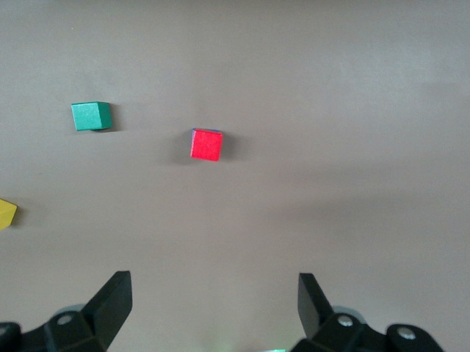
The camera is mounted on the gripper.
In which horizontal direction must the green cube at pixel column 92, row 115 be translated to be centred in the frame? right
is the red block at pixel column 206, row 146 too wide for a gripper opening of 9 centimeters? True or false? false
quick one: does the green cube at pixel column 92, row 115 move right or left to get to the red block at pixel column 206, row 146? right
